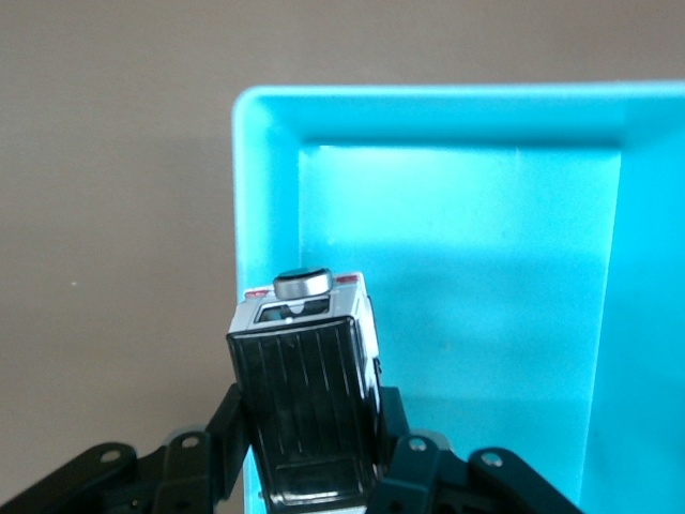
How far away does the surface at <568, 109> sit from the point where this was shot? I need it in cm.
21cm

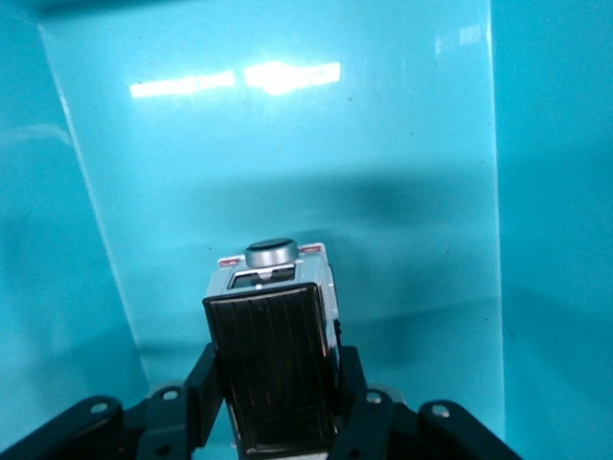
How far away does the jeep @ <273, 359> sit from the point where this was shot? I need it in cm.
14cm

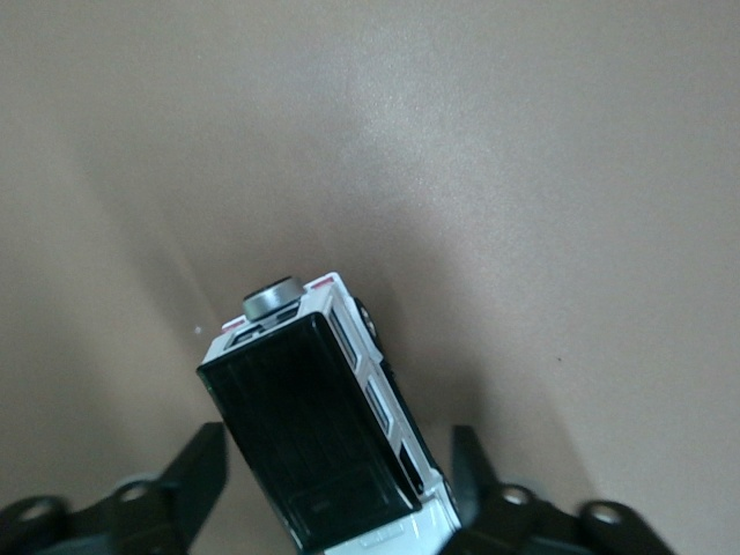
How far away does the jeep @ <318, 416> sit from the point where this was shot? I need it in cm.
13cm

